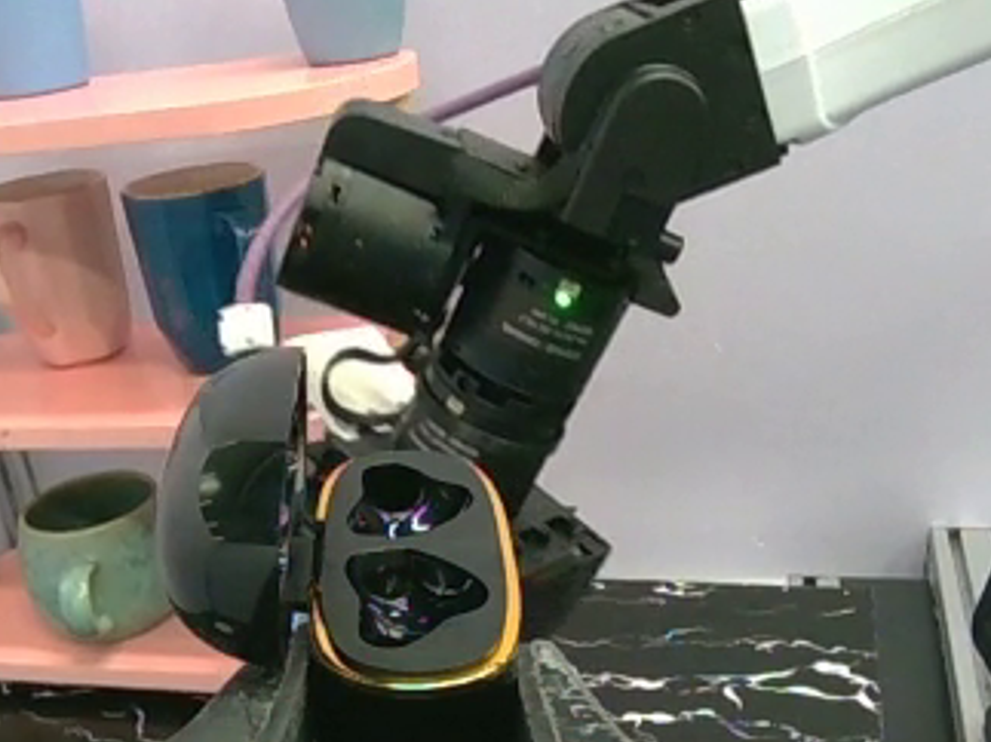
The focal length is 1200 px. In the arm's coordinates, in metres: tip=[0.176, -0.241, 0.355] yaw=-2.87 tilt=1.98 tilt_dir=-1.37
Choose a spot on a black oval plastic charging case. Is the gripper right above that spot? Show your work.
Black oval plastic charging case: at (415, 574)
Where the gripper would land: (409, 672)
Error right in the image ≈ 0.003 m
Error up in the image ≈ -0.009 m, ignoring height (the point only appears above the landing spot because of the viewpoint)
Image right, in the arm's axes = (cos(yaw), sin(yaw)) = (cos(-2.87), sin(-2.87)) = (-0.963, -0.268)
Image up, in the arm's axes = (-sin(yaw), cos(yaw)) = (0.268, -0.963)
Move = error right × image right + error up × image up = 0.003 × (-0.963, -0.268) + (-0.009) × (0.268, -0.963) = (-0.005, 0.008) m
New position = tip + move = (0.176, -0.241) + (-0.005, 0.008) = (0.171, -0.233) m
Distance to move = √((-0.005)² + 0.008²) = 0.009 m
Lined up (within 0.02 m)? 0.009 < 0.02, so yes
